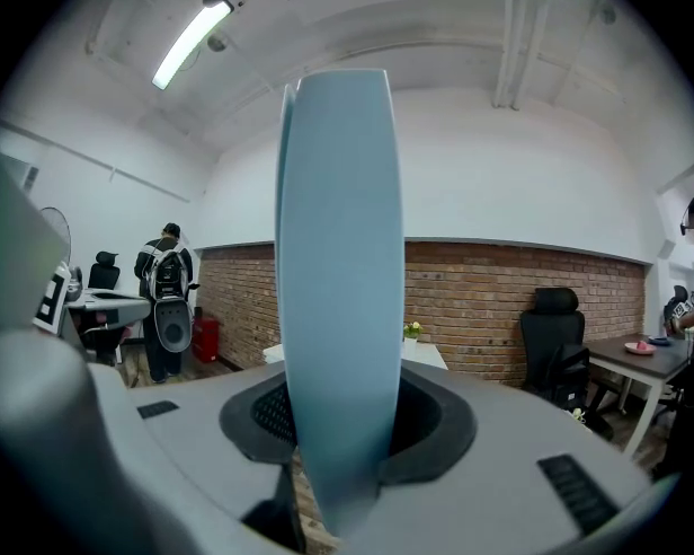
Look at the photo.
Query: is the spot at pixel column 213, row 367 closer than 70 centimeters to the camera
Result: no
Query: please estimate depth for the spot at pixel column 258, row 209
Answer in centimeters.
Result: It's roughly 146.2 centimeters from the lens.
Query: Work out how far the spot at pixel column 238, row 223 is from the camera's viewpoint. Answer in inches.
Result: Depth: 61.2 inches.
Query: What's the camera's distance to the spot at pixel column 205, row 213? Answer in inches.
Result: I'd estimate 73.9 inches.
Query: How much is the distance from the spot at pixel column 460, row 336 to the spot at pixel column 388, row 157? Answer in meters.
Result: Somewhere around 1.214 meters.
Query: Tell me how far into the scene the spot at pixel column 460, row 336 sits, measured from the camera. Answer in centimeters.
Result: The camera is 94.3 centimeters from the spot at pixel column 460, row 336.
